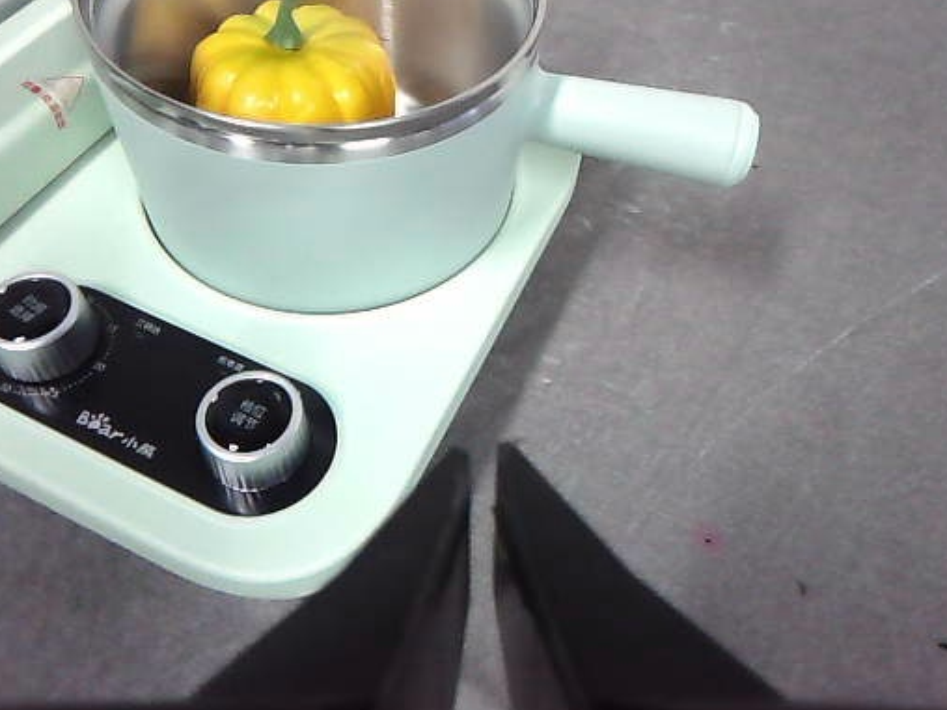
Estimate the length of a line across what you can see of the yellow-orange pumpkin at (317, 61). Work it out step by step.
True size ≈ 7.7 cm
Endpoints: (191, 61), (388, 61)
Size in the image = 388 - 191 = 197 px
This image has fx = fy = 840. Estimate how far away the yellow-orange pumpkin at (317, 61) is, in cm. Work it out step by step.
Distance = focal length · true size / size in the image = 840 · 7.7 / 197 = 32.8 cm
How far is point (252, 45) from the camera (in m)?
0.326
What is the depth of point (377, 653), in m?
0.072
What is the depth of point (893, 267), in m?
0.424
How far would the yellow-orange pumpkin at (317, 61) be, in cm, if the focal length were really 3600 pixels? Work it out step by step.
Distance = focal length · true size / size in the image = 3600 · 7.7 / 197 = 140.7 cm
